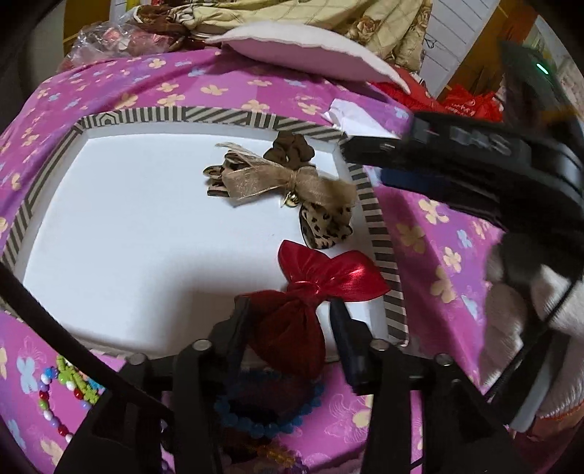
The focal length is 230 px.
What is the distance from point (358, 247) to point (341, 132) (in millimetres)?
136

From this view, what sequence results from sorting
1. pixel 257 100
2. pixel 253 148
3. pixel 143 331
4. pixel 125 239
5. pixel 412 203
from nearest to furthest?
pixel 143 331
pixel 125 239
pixel 253 148
pixel 412 203
pixel 257 100

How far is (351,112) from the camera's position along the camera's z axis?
1.038ft

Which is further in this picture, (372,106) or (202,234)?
(372,106)

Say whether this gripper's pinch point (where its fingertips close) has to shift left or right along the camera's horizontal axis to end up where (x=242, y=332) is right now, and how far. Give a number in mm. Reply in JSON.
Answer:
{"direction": "left", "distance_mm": 21}

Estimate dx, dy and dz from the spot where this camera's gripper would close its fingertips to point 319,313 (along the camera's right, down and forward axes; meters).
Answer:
(0.020, 0.016, 0.028)

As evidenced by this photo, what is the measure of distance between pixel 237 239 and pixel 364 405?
16.7 centimetres

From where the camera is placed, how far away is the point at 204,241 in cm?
16.2

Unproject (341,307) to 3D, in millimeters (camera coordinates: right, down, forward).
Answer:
(24, 31, 107)

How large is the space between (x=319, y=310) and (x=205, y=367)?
0.10 m

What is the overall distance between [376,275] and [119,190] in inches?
9.06

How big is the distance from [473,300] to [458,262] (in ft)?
0.19

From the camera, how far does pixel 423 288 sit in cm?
20.0

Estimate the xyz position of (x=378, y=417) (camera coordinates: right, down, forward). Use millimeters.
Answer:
(24, 48, 45)

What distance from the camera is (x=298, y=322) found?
119mm

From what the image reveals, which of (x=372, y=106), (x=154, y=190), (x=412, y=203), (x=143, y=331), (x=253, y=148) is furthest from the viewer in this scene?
(x=372, y=106)

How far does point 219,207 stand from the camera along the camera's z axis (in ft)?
0.59

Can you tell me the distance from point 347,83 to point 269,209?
0.45 m

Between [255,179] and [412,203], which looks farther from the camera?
[412,203]

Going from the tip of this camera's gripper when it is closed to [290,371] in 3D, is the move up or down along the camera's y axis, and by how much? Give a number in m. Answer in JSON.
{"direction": "down", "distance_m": 0.031}

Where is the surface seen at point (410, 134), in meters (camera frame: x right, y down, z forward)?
(0.047, -0.044, 0.072)

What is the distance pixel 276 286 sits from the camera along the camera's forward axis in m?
0.16

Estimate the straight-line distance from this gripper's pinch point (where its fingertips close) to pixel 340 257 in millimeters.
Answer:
52

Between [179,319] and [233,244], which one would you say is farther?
[233,244]

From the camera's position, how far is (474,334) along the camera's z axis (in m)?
0.19

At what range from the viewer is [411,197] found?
0.27 meters

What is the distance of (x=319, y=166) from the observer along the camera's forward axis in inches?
9.40
